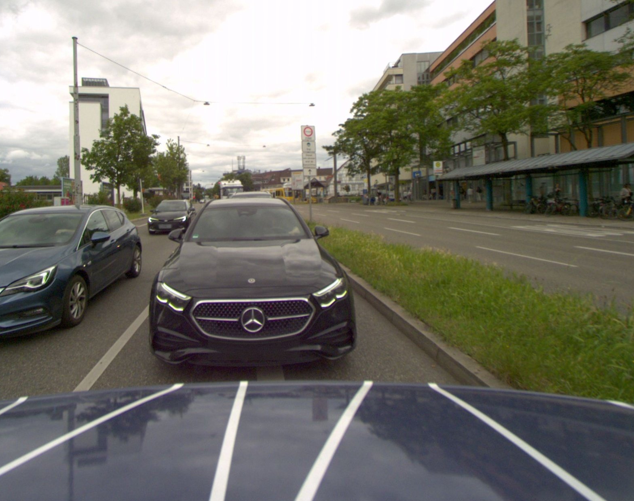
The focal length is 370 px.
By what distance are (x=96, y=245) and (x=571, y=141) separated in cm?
3867

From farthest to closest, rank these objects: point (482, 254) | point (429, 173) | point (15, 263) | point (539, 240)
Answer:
point (429, 173) → point (539, 240) → point (482, 254) → point (15, 263)

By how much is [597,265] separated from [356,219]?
46.0 feet

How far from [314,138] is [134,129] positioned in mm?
18441

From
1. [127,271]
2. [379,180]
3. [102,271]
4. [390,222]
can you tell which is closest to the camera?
[102,271]

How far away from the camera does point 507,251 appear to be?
12.1 meters

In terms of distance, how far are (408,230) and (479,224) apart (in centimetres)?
608

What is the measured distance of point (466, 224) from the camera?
71.0 ft

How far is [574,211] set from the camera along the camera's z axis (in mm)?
23537

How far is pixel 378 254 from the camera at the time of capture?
8.27 m

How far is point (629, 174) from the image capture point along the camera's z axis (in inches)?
1205

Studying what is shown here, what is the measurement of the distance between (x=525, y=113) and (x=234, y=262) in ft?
94.2

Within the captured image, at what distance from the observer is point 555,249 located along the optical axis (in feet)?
42.4

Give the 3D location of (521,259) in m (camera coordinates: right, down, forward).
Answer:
(4.99, 0.11, 10.72)

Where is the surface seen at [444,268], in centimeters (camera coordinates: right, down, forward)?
(181, 22, 613)

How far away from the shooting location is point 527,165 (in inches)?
975

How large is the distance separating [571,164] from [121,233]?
74.6 ft

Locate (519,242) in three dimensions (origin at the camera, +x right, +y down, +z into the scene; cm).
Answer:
(657, -40, 1417)

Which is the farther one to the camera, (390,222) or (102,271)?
(390,222)

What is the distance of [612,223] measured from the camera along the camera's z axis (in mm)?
20294

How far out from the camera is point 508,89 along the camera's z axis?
28629 mm

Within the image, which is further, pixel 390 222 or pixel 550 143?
pixel 550 143
